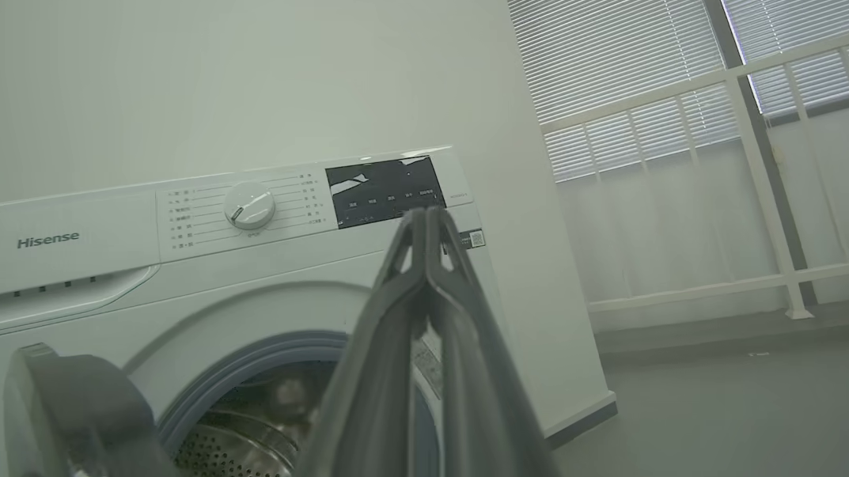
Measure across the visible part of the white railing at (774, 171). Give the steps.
Real span ≈ 80.0 cm
Edge pixels: (743, 65), (806, 281)
Apparent span = √((806 - 743)² + (281 - 65)²) = 225 px
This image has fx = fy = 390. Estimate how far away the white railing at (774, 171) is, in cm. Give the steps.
Distance from the camera = focal length × real span / apparent span = 390 × 80.0 / 225 = 138.7 cm
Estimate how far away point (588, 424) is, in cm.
121.1
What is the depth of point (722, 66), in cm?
139.3
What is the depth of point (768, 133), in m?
1.34
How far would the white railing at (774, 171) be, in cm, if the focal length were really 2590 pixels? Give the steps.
Distance from the camera = focal length × real span / apparent span = 2590 × 80.0 / 225 = 920.9 cm
